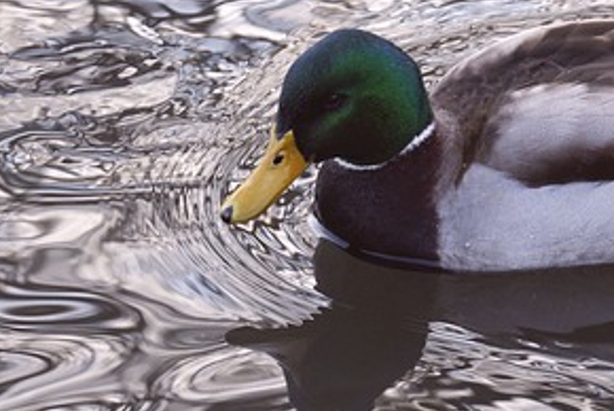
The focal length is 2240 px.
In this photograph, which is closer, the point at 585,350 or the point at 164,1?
the point at 585,350

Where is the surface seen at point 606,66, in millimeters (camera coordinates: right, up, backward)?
(793, 368, -5891)

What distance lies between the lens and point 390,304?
5911 millimetres

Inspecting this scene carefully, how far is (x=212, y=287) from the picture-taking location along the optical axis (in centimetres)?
588

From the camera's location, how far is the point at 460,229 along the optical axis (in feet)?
19.4

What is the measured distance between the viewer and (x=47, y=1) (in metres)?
7.25

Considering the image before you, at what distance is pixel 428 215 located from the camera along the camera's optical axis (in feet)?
19.6

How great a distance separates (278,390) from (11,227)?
1.05 metres

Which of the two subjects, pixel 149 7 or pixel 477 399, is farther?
pixel 149 7

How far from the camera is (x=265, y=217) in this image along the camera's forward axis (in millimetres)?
6251

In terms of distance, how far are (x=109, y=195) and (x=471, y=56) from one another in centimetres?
108

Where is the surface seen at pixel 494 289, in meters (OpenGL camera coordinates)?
(0.50, -0.22, -5.91)

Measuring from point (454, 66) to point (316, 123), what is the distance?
57cm

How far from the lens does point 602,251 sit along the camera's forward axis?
5.92m

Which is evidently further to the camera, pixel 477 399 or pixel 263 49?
pixel 263 49

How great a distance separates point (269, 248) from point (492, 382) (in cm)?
91

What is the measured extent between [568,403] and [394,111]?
1018mm

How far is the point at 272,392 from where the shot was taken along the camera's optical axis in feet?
18.0

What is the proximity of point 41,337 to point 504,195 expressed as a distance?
1.25 m

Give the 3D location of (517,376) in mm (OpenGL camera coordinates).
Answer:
(517, -419, -5479)

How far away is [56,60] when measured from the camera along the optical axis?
6.91 meters
